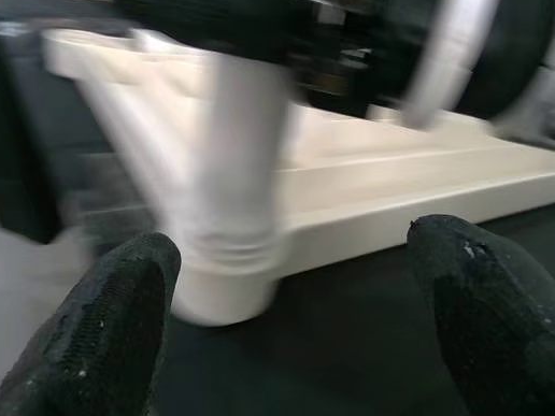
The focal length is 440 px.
| nearer the camera, the socket at column 229, row 216 or pixel column 265, row 98 | pixel column 265, row 98 |
| pixel column 190, row 367 distance to camera (mm) | 189 |
| greater camera distance (pixel column 207, row 386, pixel column 543, row 9) | pixel column 207, row 386 |
| pixel column 226, row 178 z distance from camera (mm) | 167 |
